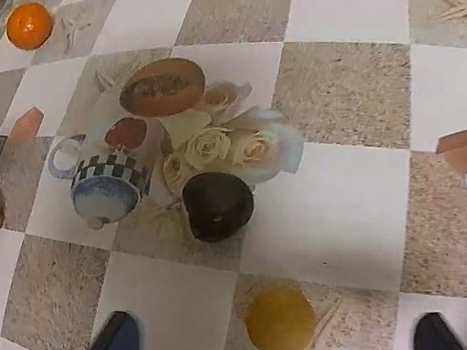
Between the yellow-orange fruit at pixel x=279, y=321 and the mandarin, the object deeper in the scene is the mandarin.
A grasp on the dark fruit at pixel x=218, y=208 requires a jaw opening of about 0.03 meters.
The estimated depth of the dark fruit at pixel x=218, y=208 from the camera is 0.16 meters.
